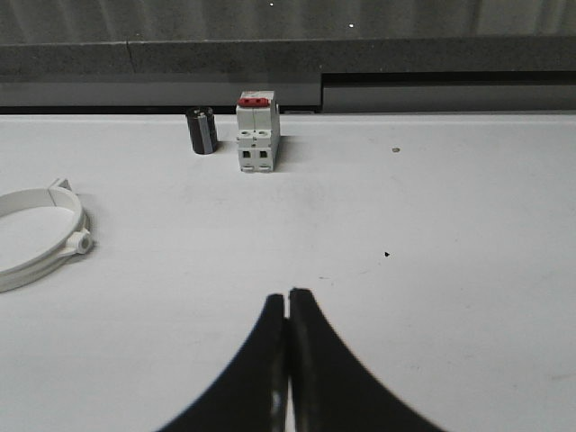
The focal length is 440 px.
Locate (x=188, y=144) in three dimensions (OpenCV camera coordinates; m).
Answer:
(-0.114, -0.072, 0.522)

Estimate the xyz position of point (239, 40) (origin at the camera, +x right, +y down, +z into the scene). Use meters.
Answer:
(-0.051, -0.186, 0.504)

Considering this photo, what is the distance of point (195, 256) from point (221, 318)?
7.2 cm

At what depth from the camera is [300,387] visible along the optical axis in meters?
0.086

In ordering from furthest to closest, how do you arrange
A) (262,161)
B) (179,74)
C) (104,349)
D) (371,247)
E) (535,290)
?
(179,74)
(262,161)
(371,247)
(535,290)
(104,349)

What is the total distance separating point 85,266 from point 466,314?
0.298 metres

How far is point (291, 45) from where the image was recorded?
49.9 centimetres

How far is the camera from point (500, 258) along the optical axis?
350 mm

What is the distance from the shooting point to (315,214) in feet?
1.333

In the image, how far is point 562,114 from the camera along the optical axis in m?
0.530

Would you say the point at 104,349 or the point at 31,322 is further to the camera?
the point at 31,322

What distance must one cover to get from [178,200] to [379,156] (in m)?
0.216

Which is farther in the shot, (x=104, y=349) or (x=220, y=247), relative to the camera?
(x=220, y=247)

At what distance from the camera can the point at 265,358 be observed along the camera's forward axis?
3.20 inches

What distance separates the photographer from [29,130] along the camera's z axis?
57.0 cm

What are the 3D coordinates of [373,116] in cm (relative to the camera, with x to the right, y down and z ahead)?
(11.1, -11.1, 55.4)

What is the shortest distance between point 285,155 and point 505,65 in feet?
0.847

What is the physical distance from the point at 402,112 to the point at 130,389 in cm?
43.6

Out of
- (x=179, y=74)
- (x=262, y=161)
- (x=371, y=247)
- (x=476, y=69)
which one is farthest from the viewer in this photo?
(x=179, y=74)

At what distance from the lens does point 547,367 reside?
274 millimetres

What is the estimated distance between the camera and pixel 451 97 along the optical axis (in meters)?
0.540

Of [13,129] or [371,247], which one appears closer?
[371,247]

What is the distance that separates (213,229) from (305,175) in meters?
0.116
